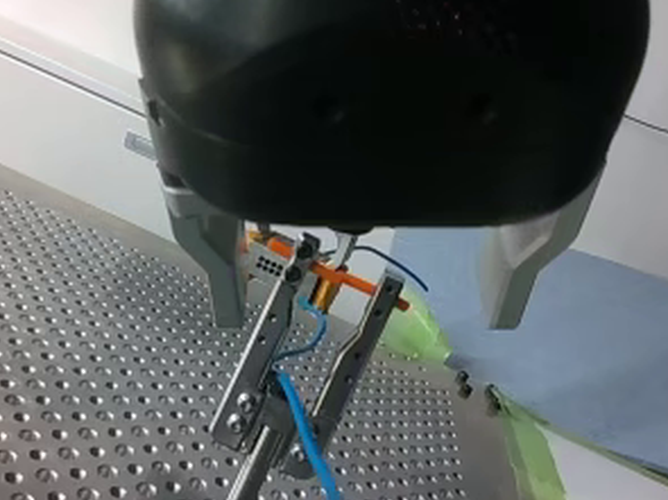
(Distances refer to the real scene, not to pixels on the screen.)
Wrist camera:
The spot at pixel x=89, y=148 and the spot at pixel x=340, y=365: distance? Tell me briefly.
About 40.3in.
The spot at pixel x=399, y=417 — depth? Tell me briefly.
Somewhere near 20.1in.
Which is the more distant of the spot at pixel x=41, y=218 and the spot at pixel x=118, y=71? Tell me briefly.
Probably the spot at pixel x=118, y=71.
